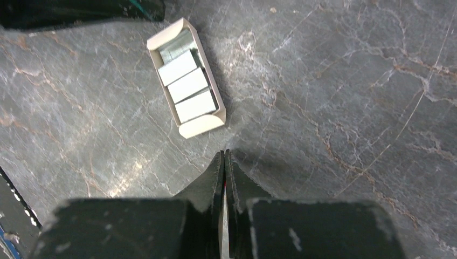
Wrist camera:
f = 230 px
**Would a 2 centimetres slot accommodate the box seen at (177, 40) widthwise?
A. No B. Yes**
A

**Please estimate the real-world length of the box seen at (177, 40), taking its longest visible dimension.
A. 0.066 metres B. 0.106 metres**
A

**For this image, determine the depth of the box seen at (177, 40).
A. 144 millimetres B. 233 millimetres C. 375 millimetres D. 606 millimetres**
A

